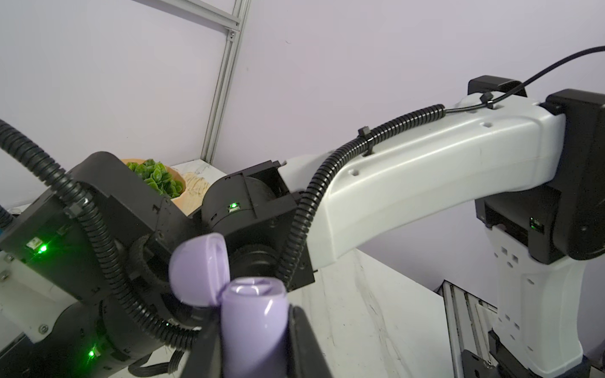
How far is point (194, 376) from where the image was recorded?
2.64 inches

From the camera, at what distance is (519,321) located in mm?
355

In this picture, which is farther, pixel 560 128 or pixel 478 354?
pixel 478 354

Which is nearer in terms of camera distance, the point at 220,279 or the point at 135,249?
the point at 220,279

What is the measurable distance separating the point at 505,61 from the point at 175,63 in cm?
70.3

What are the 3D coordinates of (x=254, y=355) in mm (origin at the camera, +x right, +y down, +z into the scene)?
(-14, 42, 82)

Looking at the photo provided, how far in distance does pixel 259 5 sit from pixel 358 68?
1.035 ft

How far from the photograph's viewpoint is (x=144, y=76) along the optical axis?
1.873ft

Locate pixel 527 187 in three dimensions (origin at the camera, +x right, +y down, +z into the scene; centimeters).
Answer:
(15.0, -0.2, 22.4)

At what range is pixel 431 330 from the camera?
59.1 centimetres

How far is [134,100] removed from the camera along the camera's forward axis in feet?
1.883

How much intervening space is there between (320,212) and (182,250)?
9.9 centimetres

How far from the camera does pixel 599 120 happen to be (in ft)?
0.619

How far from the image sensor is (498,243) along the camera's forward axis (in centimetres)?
31.6

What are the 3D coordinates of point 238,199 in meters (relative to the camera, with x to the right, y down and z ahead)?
(-0.042, 0.006, 0.184)

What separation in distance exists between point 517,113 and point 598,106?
3.4 cm

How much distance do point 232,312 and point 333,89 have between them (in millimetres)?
719

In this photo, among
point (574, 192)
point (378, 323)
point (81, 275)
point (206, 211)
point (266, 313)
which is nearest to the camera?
point (266, 313)

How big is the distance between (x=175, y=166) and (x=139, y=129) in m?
0.158

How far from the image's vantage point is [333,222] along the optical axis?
0.608 feet

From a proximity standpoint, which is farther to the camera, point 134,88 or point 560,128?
point 134,88

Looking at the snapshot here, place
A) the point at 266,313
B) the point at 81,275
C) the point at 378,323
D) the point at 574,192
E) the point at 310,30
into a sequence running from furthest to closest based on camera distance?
the point at 310,30 > the point at 378,323 > the point at 574,192 > the point at 81,275 > the point at 266,313

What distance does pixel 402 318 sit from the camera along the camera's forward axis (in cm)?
59.0
